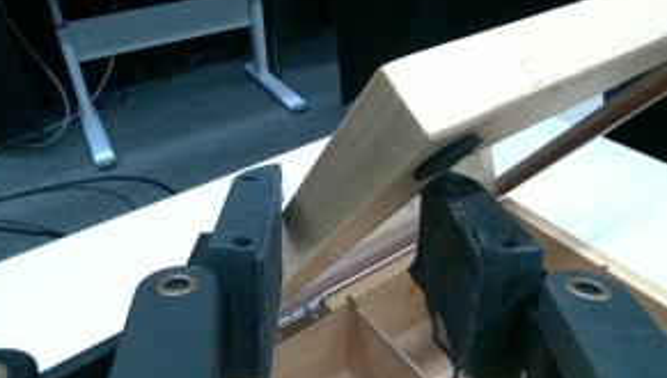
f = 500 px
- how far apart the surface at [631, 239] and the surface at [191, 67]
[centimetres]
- around 228.6 centimetres
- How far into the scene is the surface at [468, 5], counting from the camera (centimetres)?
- around 130.4 centimetres
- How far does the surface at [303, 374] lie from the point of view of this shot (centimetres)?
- around 29.5 centimetres
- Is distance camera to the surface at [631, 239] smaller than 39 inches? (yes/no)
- yes
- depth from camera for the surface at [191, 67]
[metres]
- around 2.408 metres
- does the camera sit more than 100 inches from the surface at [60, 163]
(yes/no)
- no
